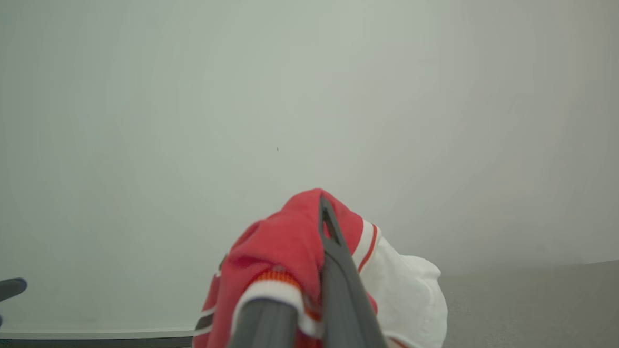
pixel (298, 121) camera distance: 67.3 centimetres
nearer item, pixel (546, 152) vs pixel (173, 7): pixel (173, 7)
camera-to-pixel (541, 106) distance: 71.9 centimetres
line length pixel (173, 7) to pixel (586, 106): 117.4 centimetres
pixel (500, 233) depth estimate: 77.8 centimetres
